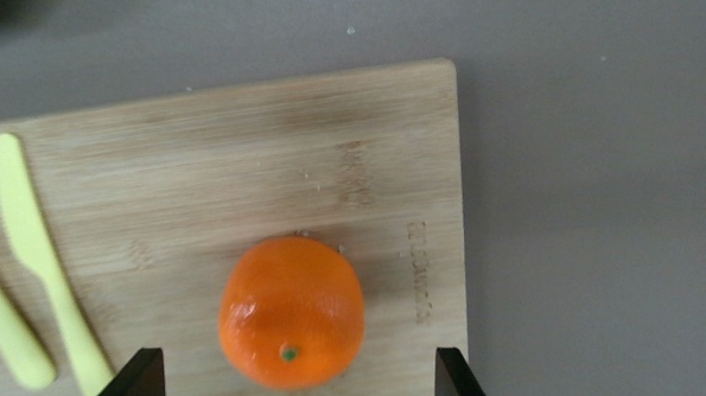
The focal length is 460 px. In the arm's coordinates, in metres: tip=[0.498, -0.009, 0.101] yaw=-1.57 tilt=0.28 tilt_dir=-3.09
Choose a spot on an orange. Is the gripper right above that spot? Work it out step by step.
Orange: at (291, 315)
Going straight down, the gripper lands at: (305, 276)
Offset right in the picture ≈ -0.007 m
Offset up in the picture ≈ -0.013 m
Picture right, in the arm's axes = (cos(yaw), sin(yaw)) = (cos(-1.57), sin(-1.57)) = (0.001, -1.000)
Picture up, in the arm's axes = (-sin(yaw), cos(yaw)) = (1.000, 0.001)
Move = offset right * picture right + offset up * picture up = -0.007 * (0.001, -1.000) + (-0.013) * (1.000, 0.001) = (-0.013, 0.007) m
Target = tip + move = (0.498, -0.009) + (-0.013, 0.007) = (0.485, -0.002) m
Distance to move = sqrt((-0.013)^2 + 0.007^2) = 0.015 m
Lined up (within 0.02 m)? 0.015 < 0.02, so yes
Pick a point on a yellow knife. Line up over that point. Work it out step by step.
Yellow knife: at (30, 238)
Going straight down, the gripper lands at: (305, 276)
Offset right in the picture ≈ -0.149 m
Offset up in the picture ≈ 0.005 m
Picture right, in the arm's axes = (cos(yaw), sin(yaw)) = (cos(-1.57), sin(-1.57)) = (0.001, -1.000)
Picture up, in the arm's axes = (-sin(yaw), cos(yaw)) = (1.000, 0.001)
Move = offset right * picture right + offset up * picture up = -0.149 * (0.001, -1.000) + 0.005 * (1.000, 0.001) = (0.005, 0.149) m
Target = tip + move = (0.498, -0.009) + (0.005, 0.149) = (0.503, 0.140) m
Distance to move = sqrt(0.005^2 + 0.149^2) = 0.149 m
Already lined up (within 0.02 m)? 0.149 >= 0.02, so no
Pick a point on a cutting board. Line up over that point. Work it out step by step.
Cutting board: at (158, 190)
Going straight down, the gripper lands at: (305, 276)
Offset right in the picture ≈ -0.078 m
Offset up in the picture ≈ 0.029 m
Picture right, in the arm's axes = (cos(yaw), sin(yaw)) = (cos(-1.57), sin(-1.57)) = (0.001, -1.000)
Picture up, in the arm's axes = (-sin(yaw), cos(yaw)) = (1.000, 0.001)
Move = offset right * picture right + offset up * picture up = -0.078 * (0.001, -1.000) + 0.029 * (1.000, 0.001) = (0.029, 0.078) m
Target = tip + move = (0.498, -0.009) + (0.029, 0.078) = (0.527, 0.069) m
Distance to move = sqrt(0.029^2 + 0.078^2) = 0.083 m
Already lined up (within 0.02 m)? 0.083 >= 0.02, so no
